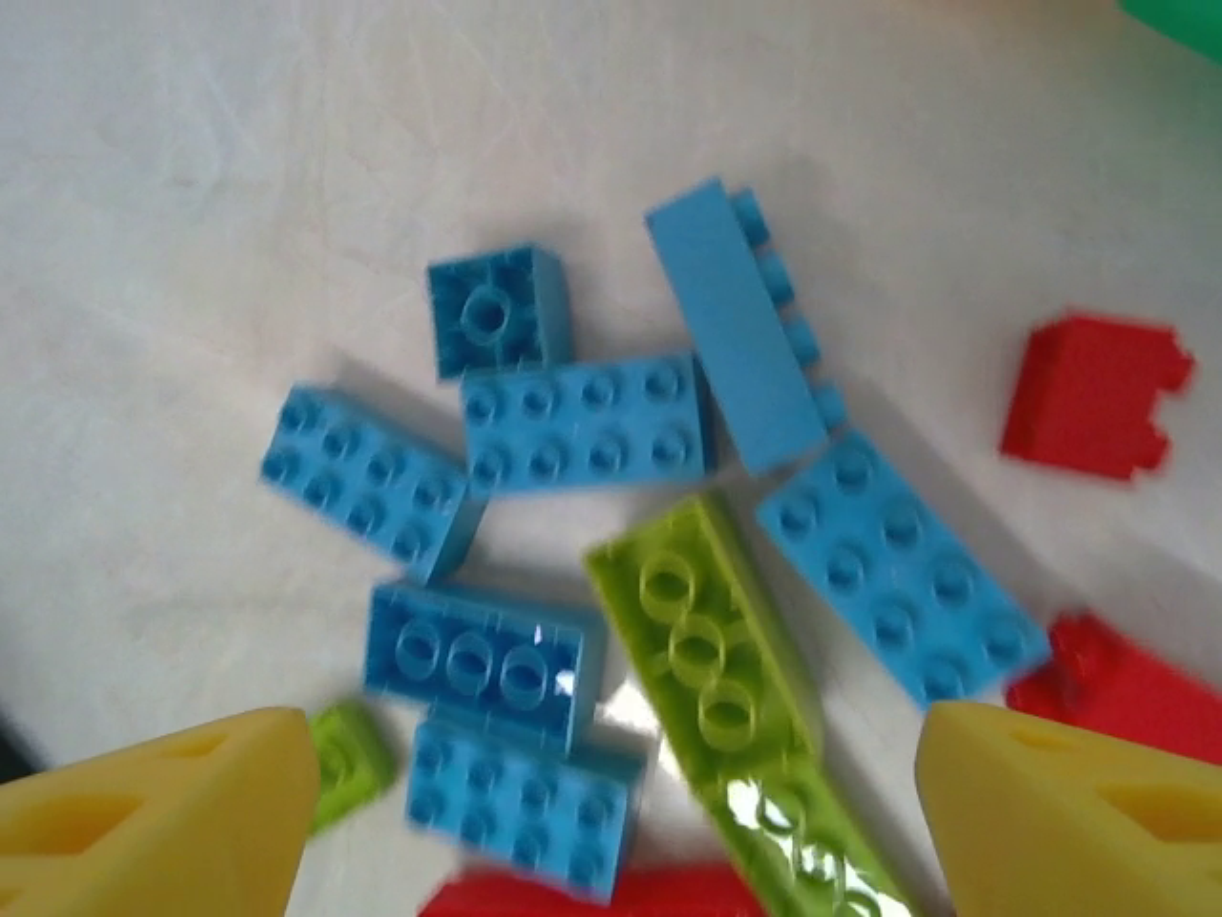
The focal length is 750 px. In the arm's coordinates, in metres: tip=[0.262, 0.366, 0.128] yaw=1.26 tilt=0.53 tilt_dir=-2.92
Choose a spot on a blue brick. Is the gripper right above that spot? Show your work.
Blue brick: pixel (854, 530)
Going straight down, the gripper lands at: (716, 607)
Gap right in the picture ~ 0.030 m
Gap up in the picture ~ 0.017 m
Picture right, in the arm's axes = (cos(yaw), sin(yaw)) = (cos(1.26), sin(1.26)) = (0.306, 0.952)
Picture up, in the arm's axes = (-sin(yaw), cos(yaw)) = (-0.952, 0.306)
Move = gap right * picture right + gap up * picture up = 0.030 * (0.306, 0.952) + 0.017 * (-0.952, 0.306) = (-0.007, 0.034) m
Goal = tip + move = (0.262, 0.366) + (-0.007, 0.034) = (0.255, 0.400) m
Distance to move = sqrt((-0.007)**2 + 0.034**2) = 0.035 m
Lined up (within 0.02 m)? 0.035 >= 0.02, so no
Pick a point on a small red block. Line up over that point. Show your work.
Small red block: pixel (1096, 373)
Going straight down, the gripper lands at: (716, 607)
Gap right in the picture ~ 0.075 m
Gap up in the picture ~ 0.049 m
Picture right, in the arm's axes = (cos(yaw), sin(yaw)) = (cos(1.26), sin(1.26)) = (0.306, 0.952)
Picture up, in the arm's axes = (-sin(yaw), cos(yaw)) = (-0.952, 0.306)
Move = gap right * picture right + gap up * picture up = 0.075 * (0.306, 0.952) + 0.049 * (-0.952, 0.306) = (-0.024, 0.086) m
Goal = tip + move = (0.262, 0.366) + (-0.024, 0.086) = (0.238, 0.452) m
Distance to move = sqrt((-0.024)**2 + 0.086**2) = 0.089 m
Lined up before moving (within 0.02 m)? 0.089 >= 0.02, so no
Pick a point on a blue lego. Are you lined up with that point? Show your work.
Blue lego: pixel (732, 287)
Going straight down, the gripper lands at: (716, 607)
Gap right in the picture ~ 0.005 m
Gap up in the picture ~ 0.072 m
Picture right, in the arm's axes = (cos(yaw), sin(yaw)) = (cos(1.26), sin(1.26)) = (0.306, 0.952)
Picture up, in the arm's axes = (-sin(yaw), cos(yaw)) = (-0.952, 0.306)
Move = gap right * picture right + gap up * picture up = 0.005 * (0.306, 0.952) + 0.072 * (-0.952, 0.306) = (-0.067, 0.027) m
Goal = tip + move = (0.262, 0.366) + (-0.067, 0.027) = (0.195, 0.393) m
Distance to move = sqrt((-0.067)**2 + 0.027**2) = 0.072 m
Lined up (within 0.02 m)? 0.072 >= 0.02, so no
